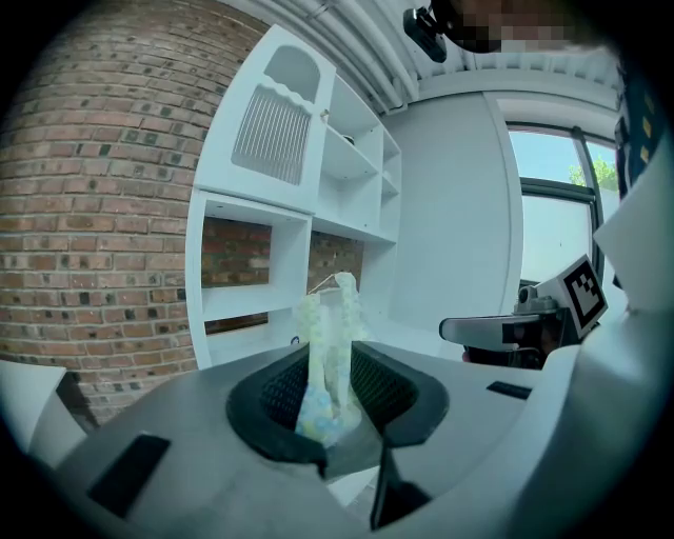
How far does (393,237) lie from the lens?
3.100 feet

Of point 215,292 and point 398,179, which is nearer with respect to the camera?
point 215,292

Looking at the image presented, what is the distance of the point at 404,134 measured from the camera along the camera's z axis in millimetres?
1131

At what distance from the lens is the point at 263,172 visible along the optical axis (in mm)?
310

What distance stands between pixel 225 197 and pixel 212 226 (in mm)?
318

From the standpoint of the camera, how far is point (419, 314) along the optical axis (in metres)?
0.93

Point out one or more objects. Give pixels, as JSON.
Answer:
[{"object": "pack", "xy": [328, 327]}]

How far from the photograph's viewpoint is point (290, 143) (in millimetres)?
346

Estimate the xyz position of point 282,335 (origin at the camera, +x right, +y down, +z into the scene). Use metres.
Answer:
(-0.199, 0.255, 0.541)

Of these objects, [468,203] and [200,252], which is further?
[468,203]

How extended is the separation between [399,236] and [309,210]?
771 mm

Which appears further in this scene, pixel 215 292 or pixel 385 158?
pixel 385 158

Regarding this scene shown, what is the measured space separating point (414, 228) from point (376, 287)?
472 mm

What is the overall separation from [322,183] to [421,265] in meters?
0.76

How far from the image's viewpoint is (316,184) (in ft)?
1.38

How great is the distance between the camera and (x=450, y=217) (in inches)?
34.75

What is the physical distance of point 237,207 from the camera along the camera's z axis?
31.3cm

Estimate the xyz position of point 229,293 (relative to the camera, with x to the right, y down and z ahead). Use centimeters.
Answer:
(-32.8, 8.2, 42.6)
